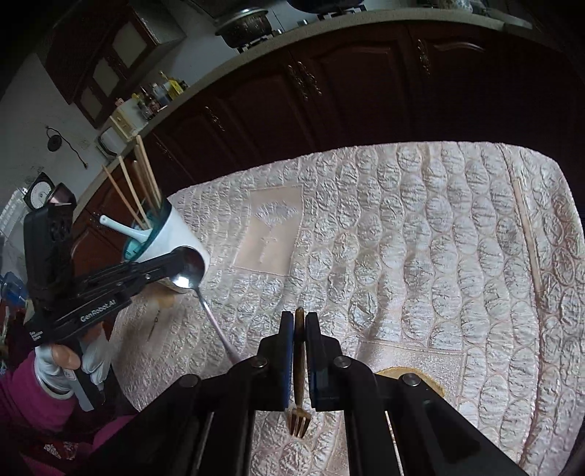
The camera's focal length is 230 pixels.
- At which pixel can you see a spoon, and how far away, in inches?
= [188, 269], 8.1 inches
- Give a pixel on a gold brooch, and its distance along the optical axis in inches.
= Not found.
